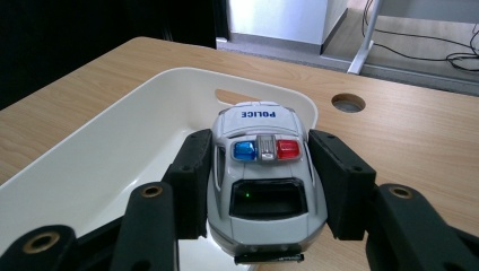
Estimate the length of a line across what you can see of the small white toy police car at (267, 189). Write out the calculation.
Actual size ≈ 5.8 cm
Edge pixels: (267, 102), (267, 254)
Apparent size = 254 - 102 = 152 px
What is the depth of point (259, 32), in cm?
182.8
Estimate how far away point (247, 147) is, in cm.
8.6
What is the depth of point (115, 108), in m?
0.27
